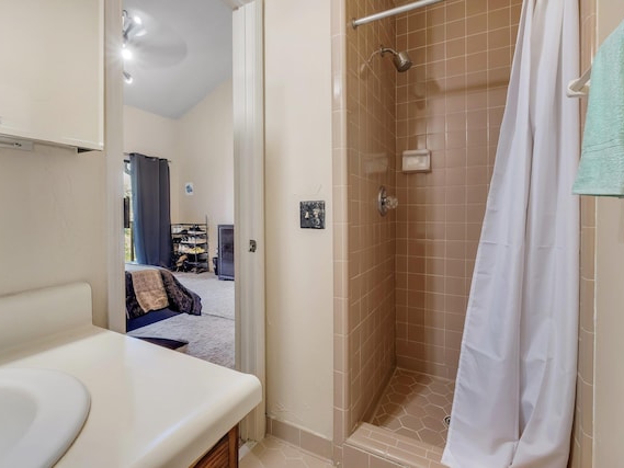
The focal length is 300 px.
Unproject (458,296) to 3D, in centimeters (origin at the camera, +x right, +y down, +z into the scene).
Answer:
(93, 40, 195)

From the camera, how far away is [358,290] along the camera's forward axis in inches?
53.7

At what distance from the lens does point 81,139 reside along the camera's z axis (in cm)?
70

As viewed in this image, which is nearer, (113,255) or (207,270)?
(113,255)

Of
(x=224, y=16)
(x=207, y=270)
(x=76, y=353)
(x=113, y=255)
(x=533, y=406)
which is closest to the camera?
(x=76, y=353)

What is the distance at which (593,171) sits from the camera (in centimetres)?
61

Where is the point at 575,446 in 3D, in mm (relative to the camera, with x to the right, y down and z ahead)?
(879, 713, 1035)

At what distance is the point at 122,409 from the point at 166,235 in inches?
222

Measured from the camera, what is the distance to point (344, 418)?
4.09ft

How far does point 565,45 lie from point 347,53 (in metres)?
0.74

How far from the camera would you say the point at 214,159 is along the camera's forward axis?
18.3 ft

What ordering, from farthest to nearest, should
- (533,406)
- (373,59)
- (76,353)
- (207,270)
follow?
(207,270) → (373,59) → (533,406) → (76,353)

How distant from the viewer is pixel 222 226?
5.27m

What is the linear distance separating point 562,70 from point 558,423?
1.21 m

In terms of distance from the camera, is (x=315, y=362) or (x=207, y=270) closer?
(x=315, y=362)

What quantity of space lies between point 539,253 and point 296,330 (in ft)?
3.31

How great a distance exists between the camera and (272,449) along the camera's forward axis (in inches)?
52.8

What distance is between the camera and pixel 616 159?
21.7 inches

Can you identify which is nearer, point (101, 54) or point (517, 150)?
point (101, 54)

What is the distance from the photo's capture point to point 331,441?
4.23ft

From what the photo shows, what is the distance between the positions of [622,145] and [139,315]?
3052 millimetres

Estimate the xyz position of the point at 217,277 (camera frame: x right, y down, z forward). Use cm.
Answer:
(-166, 77, 521)

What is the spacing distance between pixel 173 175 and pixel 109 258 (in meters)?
5.64
